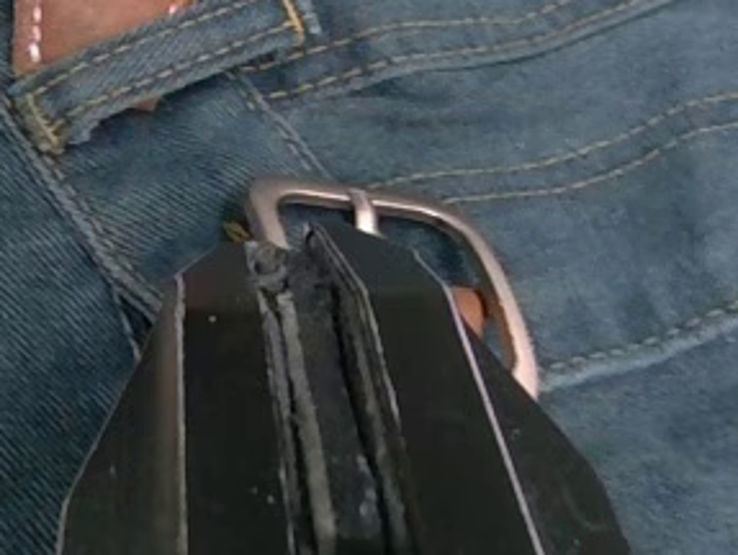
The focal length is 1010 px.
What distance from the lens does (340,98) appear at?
0.162 metres

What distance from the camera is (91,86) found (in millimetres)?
134

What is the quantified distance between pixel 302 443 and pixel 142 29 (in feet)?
0.297

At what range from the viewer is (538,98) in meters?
0.185

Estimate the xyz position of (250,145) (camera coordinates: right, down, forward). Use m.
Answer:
(-0.017, -0.019, 0.146)

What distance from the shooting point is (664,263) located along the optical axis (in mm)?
178

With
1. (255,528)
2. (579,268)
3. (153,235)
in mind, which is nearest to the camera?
(255,528)

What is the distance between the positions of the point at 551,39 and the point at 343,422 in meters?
0.142

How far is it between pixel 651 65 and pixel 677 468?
79 millimetres

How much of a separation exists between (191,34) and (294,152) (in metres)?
0.023

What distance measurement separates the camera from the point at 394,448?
2.54 inches

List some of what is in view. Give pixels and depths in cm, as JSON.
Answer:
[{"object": "buckle", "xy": [443, 219], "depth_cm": 15.1}]

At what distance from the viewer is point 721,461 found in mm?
173

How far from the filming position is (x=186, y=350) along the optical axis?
0.069 metres

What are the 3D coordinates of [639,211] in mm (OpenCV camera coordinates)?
(45, -11, 181)

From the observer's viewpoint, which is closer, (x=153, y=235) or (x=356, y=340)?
(x=356, y=340)

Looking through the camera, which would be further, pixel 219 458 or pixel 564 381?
pixel 564 381

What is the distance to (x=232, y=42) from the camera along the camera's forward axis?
0.148 m
